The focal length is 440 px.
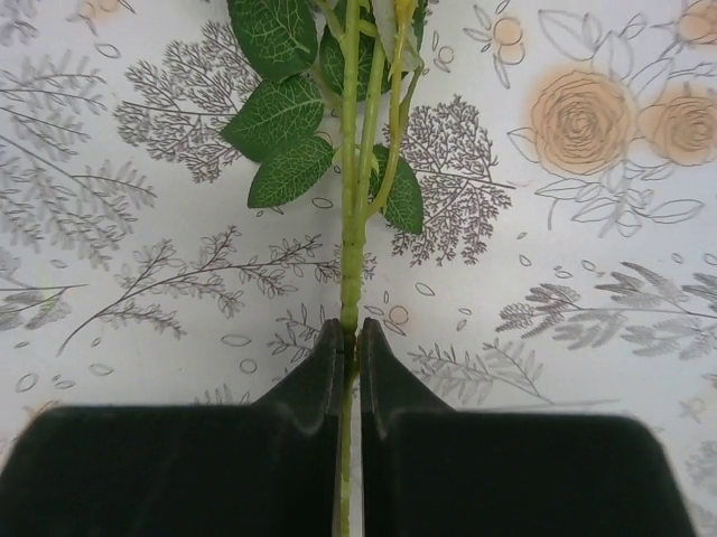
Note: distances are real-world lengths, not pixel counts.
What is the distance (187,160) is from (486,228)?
11.7 cm

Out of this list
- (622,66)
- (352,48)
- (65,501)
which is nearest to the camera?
(65,501)

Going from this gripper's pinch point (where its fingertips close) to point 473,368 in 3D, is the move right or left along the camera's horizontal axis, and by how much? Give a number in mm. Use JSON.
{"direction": "right", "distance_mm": 46}

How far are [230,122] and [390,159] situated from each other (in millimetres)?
59

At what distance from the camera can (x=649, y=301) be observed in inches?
6.67

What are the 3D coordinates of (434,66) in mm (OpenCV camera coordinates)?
(28, -78, 164)

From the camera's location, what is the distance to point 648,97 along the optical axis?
0.538 ft

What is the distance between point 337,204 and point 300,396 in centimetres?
9.8

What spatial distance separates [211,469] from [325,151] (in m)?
0.133

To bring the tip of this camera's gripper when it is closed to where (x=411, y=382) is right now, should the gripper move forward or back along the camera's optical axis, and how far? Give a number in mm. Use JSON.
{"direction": "back", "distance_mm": 57}

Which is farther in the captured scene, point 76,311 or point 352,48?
point 76,311

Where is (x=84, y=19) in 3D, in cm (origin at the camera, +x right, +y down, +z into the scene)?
(-10.4, -9.6, 16.4)

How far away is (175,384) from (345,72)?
0.132 metres

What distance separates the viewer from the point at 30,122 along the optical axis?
167 mm

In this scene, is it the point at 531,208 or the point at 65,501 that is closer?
the point at 65,501

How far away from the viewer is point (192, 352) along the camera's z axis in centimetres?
17.2

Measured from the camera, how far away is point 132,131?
0.167 m

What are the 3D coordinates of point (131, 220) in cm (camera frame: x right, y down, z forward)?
(-8.8, -2.0, 16.9)

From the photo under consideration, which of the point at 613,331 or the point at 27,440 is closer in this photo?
the point at 27,440

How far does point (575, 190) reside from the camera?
16.7 centimetres

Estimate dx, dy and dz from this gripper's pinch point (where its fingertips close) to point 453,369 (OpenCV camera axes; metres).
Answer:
(0.038, 0.019, 0.023)

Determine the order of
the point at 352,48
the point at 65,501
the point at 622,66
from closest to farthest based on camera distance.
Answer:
the point at 65,501 < the point at 352,48 < the point at 622,66

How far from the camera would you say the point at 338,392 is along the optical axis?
89mm

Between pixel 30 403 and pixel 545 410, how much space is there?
20.5cm

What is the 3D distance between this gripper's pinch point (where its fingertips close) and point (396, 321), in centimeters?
2.7

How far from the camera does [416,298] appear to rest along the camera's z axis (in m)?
0.170

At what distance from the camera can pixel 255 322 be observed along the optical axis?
17.1 cm
